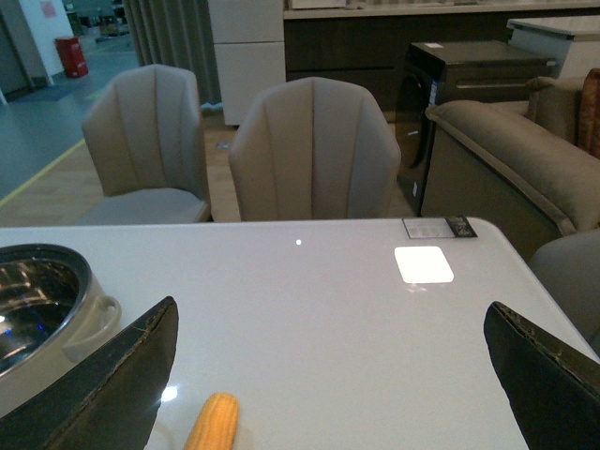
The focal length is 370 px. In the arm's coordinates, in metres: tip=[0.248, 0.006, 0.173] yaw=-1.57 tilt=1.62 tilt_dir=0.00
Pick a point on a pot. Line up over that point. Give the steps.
Pot: at (69, 319)
Going straight down, the gripper lands: below the picture
Offset right in the picture ~ -0.250 m
Offset up in the picture ~ 0.216 m
Picture right, in the arm's axes = (cos(yaw), sin(yaw)) = (cos(-1.57), sin(-1.57)) = (0.001, -1.000)
Picture up, in the arm's axes = (-sin(yaw), cos(yaw)) = (1.000, 0.001)
Move = offset right * picture right + offset up * picture up = -0.250 * (0.001, -1.000) + 0.216 * (1.000, 0.001) = (0.216, 0.250) m
New position = tip + move = (0.248, 0.006) + (0.216, 0.250) = (0.464, 0.256) m
Distance to move = sqrt(0.216**2 + 0.250**2) = 0.330 m
Lined up before the move (within 0.02 m)? 0.330 >= 0.02, so no
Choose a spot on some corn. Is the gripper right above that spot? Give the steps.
Corn: at (213, 431)
Going straight down, the gripper lands: below the picture
Offset right in the picture ~ -0.104 m
Offset up in the picture ~ 0.159 m
Picture right, in the arm's axes = (cos(yaw), sin(yaw)) = (cos(-1.57), sin(-1.57)) = (0.001, -1.000)
Picture up, in the arm's axes = (-sin(yaw), cos(yaw)) = (1.000, 0.001)
Move = offset right * picture right + offset up * picture up = -0.104 * (0.001, -1.000) + 0.159 * (1.000, 0.001) = (0.159, 0.104) m
New position = tip + move = (0.248, 0.006) + (0.159, 0.104) = (0.407, 0.110) m
Distance to move = sqrt(0.159**2 + 0.104**2) = 0.190 m
Lined up (within 0.02 m)? 0.190 >= 0.02, so no
